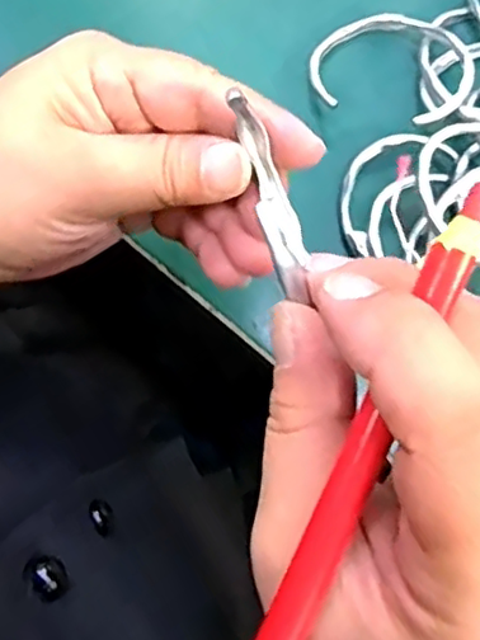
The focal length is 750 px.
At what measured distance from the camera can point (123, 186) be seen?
21.6 centimetres

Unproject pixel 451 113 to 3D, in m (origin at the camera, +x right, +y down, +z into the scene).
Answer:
(0.086, -0.085, 0.299)

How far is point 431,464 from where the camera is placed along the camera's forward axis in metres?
0.128

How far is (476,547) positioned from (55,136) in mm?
154

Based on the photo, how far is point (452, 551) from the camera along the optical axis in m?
0.131

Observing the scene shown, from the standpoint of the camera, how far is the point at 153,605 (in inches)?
9.32

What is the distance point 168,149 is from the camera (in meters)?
0.218

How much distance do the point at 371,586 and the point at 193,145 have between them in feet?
0.423

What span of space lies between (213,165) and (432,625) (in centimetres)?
13.4

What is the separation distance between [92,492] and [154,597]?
0.040m

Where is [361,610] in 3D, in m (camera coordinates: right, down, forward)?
(0.024, 0.057, 0.155)

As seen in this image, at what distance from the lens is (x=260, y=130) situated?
21.5 centimetres

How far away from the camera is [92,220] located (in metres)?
0.222

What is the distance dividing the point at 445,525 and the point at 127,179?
13.1cm

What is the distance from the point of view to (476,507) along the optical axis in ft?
0.416

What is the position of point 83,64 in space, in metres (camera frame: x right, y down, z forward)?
(-0.046, -0.076, 0.217)

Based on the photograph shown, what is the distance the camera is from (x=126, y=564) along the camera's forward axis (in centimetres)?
24.3
